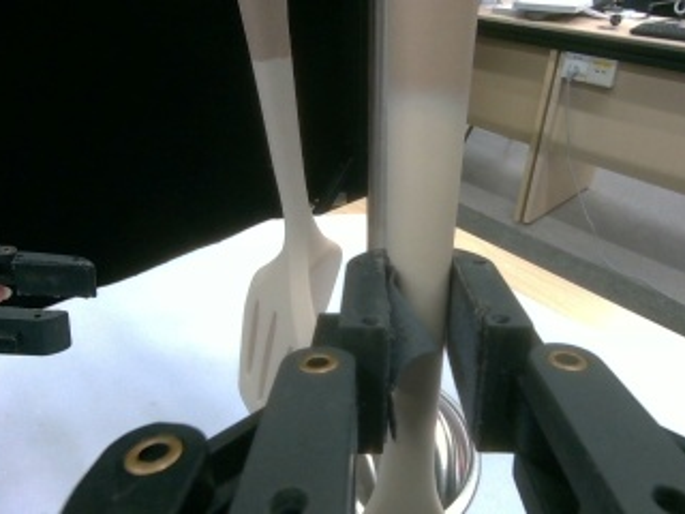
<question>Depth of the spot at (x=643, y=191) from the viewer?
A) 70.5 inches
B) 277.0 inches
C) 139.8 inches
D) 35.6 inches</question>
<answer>A</answer>
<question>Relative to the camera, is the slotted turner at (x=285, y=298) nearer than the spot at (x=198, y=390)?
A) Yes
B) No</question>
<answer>A</answer>
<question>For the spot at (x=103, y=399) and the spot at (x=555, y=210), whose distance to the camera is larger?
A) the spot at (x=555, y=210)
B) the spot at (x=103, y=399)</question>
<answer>A</answer>
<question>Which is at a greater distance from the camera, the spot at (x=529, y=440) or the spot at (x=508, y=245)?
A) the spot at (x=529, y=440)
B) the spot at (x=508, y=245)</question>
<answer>B</answer>
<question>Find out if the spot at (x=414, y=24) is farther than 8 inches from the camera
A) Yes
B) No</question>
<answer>B</answer>
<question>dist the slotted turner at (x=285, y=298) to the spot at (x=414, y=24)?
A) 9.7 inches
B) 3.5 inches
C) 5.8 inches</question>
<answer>C</answer>
